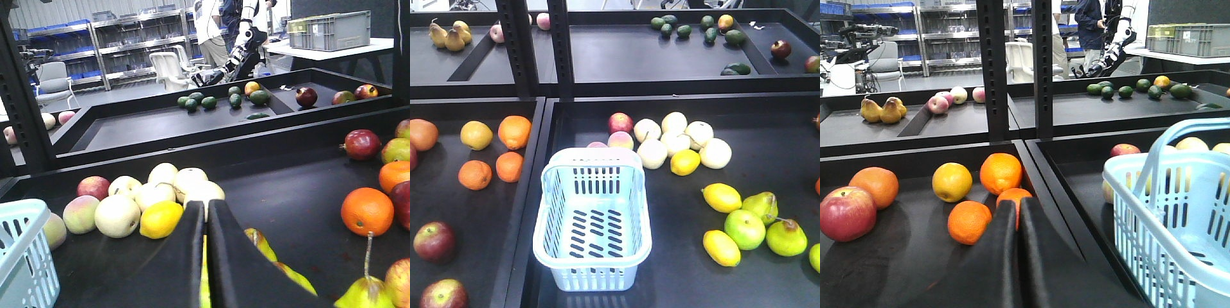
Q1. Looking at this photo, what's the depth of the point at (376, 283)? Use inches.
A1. 13.2 inches.

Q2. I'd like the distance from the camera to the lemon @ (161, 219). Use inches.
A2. 23.3 inches.

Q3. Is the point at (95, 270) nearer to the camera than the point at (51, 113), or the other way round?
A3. The point at (95, 270).

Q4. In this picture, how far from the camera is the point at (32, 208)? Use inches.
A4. 19.4 inches.

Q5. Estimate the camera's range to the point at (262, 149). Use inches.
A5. 34.5 inches.

